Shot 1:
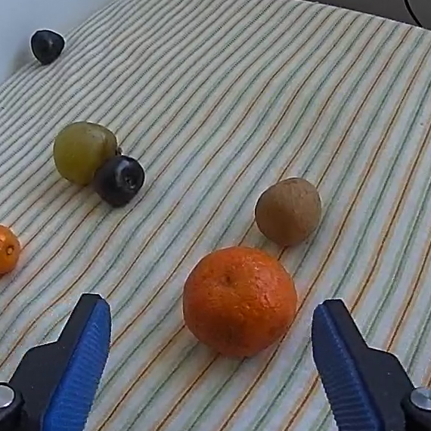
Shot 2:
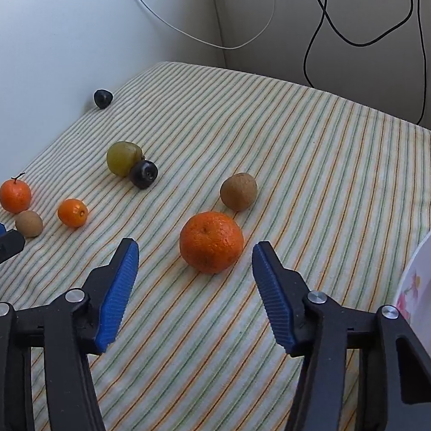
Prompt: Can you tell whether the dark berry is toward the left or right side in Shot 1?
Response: left

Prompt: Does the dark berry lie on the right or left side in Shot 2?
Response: left

